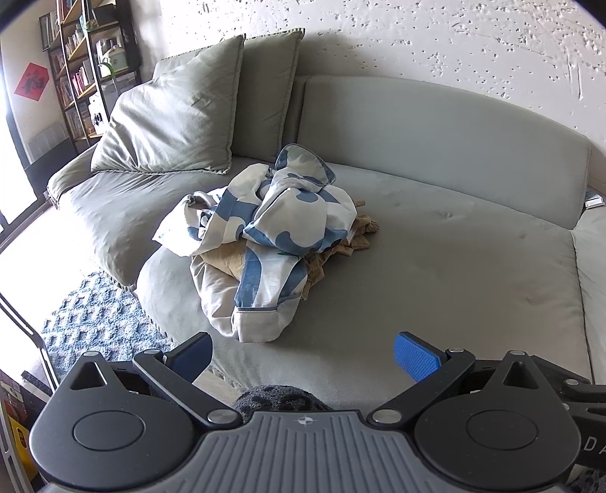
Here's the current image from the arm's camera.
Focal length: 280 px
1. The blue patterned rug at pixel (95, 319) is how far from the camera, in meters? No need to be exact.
about 0.86 m
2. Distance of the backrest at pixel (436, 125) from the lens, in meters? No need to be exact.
about 0.60 m
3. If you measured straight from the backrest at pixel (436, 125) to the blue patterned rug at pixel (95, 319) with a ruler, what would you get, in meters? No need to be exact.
about 1.31 m
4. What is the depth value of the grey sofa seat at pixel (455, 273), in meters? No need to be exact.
about 0.41 m
